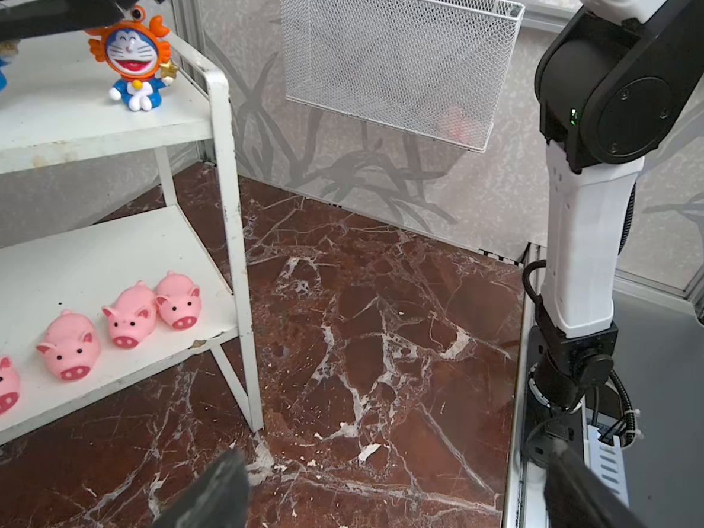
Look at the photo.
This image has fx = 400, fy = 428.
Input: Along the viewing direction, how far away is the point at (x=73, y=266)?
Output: 40.1 cm.
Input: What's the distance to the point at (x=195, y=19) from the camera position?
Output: 77.8 cm.
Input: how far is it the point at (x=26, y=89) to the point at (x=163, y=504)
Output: 34.8 cm.
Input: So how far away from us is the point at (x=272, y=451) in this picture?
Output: 45.1 cm.
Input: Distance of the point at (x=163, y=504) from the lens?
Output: 41.3 cm.
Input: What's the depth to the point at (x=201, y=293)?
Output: 38.4 cm.
